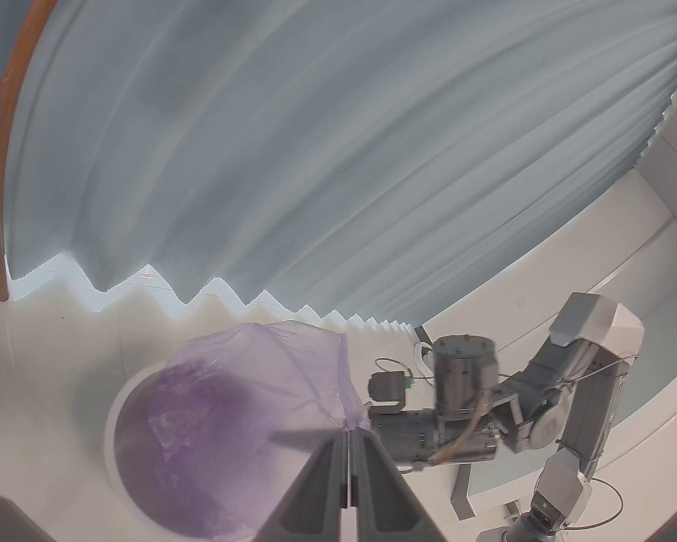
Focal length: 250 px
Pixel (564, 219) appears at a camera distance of 1609 mm.
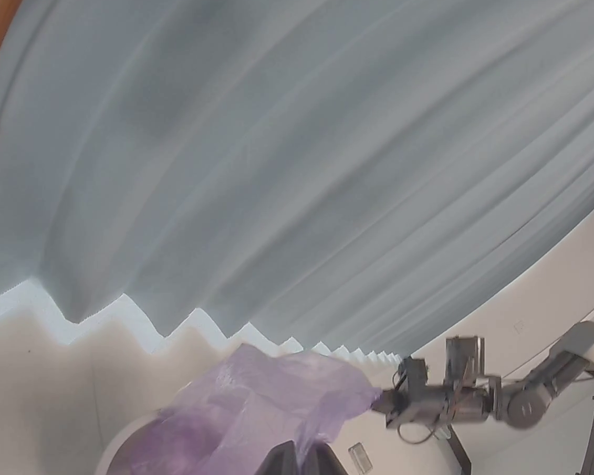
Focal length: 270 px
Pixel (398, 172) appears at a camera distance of 602 mm.
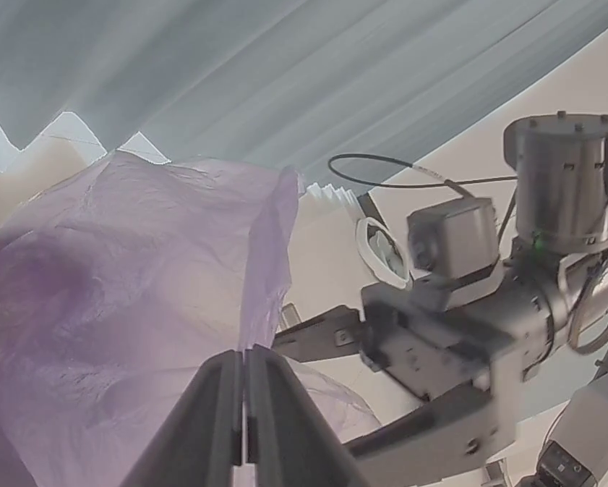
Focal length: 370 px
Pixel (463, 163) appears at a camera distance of 2224 mm.
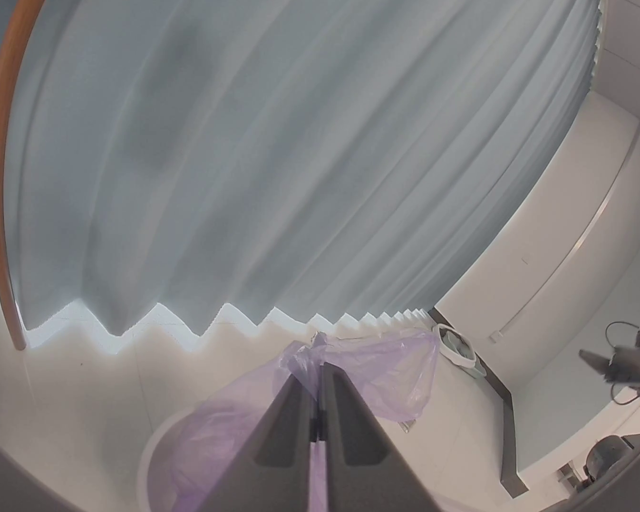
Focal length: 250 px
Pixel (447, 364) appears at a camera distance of 1611 mm.
